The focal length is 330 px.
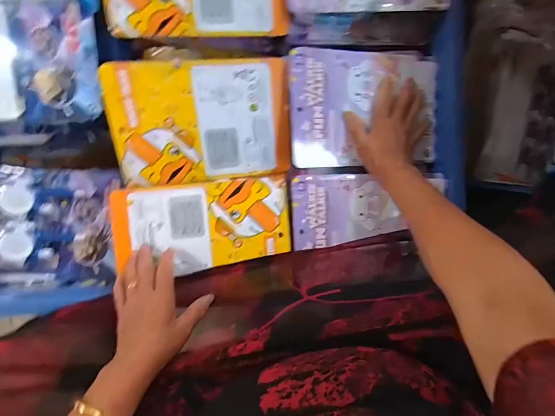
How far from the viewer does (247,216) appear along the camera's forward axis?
1.603 feet

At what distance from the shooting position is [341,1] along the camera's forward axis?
1.593ft

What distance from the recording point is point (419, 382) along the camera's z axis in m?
0.30

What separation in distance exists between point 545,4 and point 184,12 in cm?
77.1

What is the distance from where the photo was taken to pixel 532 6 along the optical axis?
70.9cm

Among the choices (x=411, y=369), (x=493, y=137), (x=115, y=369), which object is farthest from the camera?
(x=493, y=137)

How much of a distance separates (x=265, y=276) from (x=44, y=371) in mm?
276

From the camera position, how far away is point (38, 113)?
0.50 metres

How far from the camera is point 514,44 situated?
0.63m

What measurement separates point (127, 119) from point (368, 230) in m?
0.38

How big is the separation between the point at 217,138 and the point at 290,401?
364mm

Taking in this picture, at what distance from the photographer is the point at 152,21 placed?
0.48m

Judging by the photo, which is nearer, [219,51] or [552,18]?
[219,51]

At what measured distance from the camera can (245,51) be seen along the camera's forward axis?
580 mm

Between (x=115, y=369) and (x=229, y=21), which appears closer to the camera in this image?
(x=115, y=369)

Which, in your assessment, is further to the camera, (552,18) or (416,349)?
(552,18)

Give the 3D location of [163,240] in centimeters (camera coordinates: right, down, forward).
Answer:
(-16.3, 4.6, 48.7)

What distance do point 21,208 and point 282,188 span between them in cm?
40.9

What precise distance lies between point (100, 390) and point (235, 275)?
193 mm

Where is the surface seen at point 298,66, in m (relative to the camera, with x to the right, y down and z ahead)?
(0.031, -0.205, 0.477)

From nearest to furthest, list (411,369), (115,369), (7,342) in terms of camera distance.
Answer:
(411,369) → (115,369) → (7,342)

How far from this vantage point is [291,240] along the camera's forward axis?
1.624 ft

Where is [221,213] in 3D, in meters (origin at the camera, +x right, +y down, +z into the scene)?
(-0.080, 0.008, 0.487)
